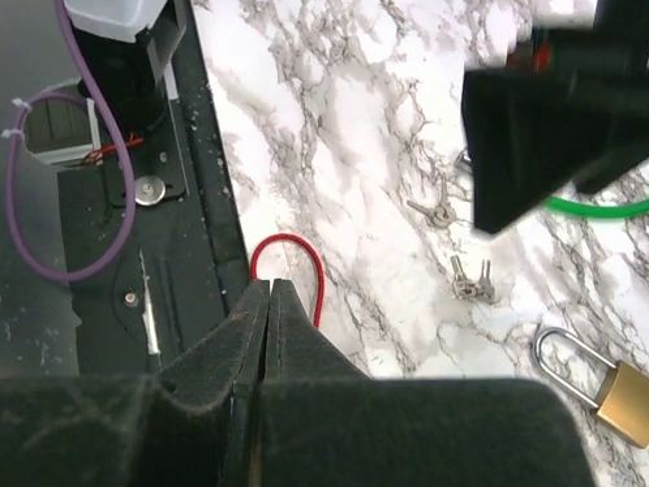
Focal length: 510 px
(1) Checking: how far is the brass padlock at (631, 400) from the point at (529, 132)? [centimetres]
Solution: About 33.8 centimetres.
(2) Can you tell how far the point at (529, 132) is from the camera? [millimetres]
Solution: About 216 millimetres.
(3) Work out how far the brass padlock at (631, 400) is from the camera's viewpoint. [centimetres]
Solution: About 44.6 centimetres.
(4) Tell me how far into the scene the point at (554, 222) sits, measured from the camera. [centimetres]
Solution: About 51.6 centimetres.
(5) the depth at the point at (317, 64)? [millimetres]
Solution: About 542 millimetres.
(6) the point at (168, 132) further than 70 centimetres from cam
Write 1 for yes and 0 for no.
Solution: 0
